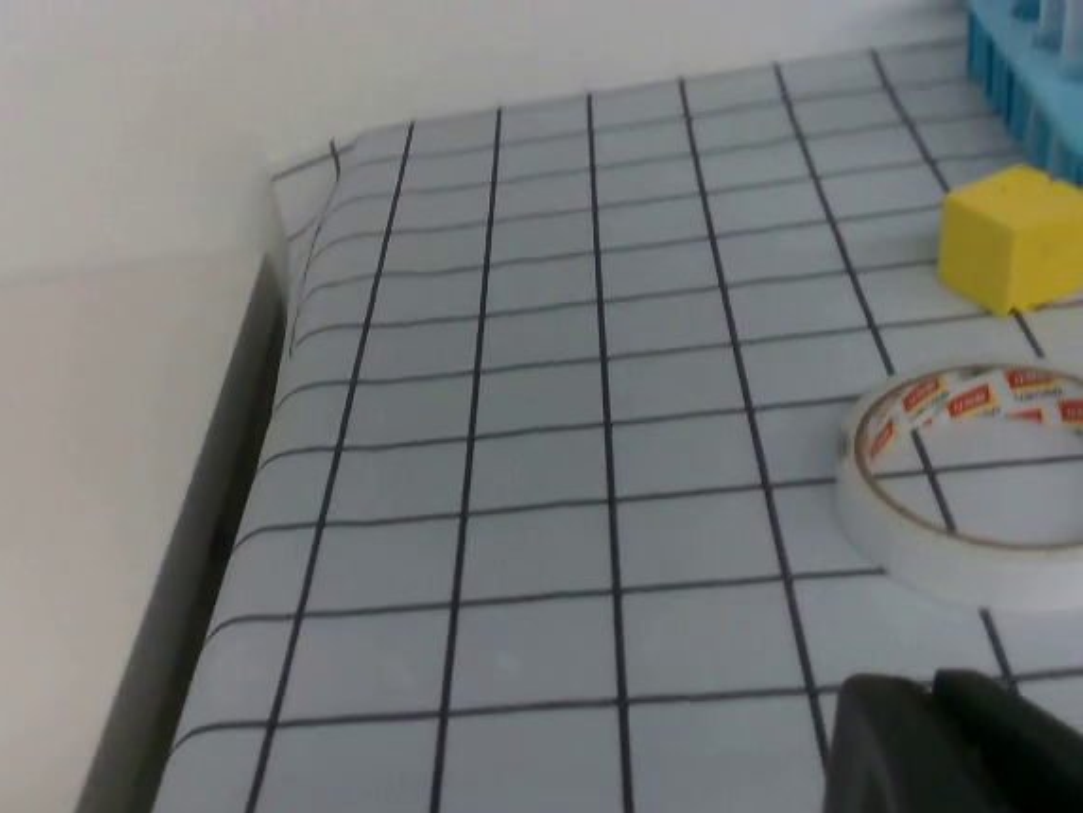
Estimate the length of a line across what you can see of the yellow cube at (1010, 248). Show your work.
True size ≈ 5.2 cm
Opposite edges: (1010, 169), (1010, 311)
Apparent size = 311 - 169 = 142 px
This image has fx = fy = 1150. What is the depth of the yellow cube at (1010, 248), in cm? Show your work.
Distance from the camera = focal length · true size / apparent size = 1150 · 5.2 / 142 = 42.1 cm
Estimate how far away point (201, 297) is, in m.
0.691
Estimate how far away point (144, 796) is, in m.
0.442
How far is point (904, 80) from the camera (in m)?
0.576
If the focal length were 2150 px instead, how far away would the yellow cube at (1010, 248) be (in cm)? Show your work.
Distance from the camera = focal length · true size / apparent size = 2150 · 5.2 / 142 = 78.7 cm
